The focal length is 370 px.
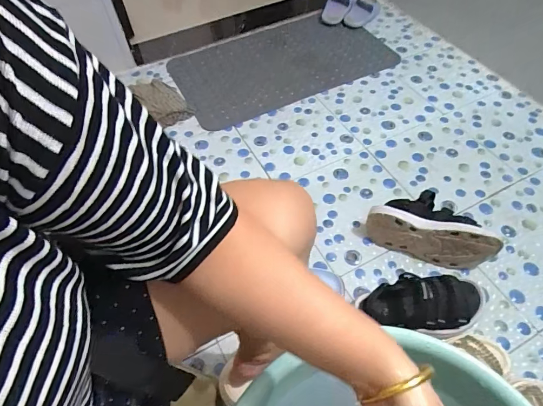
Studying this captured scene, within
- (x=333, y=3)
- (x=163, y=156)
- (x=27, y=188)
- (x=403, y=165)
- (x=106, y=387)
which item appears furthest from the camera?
(x=333, y=3)

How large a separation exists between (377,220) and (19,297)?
0.755 m

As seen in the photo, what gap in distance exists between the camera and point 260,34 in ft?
4.507

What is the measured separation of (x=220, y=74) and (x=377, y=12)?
0.632 metres

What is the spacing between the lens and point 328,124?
1129 mm

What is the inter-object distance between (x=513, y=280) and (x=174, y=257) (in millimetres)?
839

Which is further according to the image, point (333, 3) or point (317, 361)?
point (333, 3)

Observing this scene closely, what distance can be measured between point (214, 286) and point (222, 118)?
973 millimetres

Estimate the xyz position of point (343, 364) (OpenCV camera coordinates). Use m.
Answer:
(0.052, 0.116, 0.264)

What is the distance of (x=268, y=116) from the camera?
115.4 cm

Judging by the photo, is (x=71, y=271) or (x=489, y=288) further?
(x=489, y=288)

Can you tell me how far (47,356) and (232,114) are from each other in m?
1.089

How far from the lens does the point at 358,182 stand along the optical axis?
986 millimetres

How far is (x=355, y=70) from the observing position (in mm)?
1343

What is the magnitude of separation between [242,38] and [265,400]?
1315 mm

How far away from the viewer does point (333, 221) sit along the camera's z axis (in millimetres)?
922

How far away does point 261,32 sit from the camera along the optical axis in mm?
1384

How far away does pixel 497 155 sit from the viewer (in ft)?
3.460

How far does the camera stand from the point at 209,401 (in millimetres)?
644

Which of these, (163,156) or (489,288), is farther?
(489,288)

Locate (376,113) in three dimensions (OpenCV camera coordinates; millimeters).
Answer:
(332, -283, 1165)

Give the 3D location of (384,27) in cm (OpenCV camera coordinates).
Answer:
(43.3, -67.3, 140.9)

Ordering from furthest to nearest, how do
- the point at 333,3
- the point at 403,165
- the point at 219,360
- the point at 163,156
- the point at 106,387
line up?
the point at 333,3
the point at 403,165
the point at 219,360
the point at 106,387
the point at 163,156
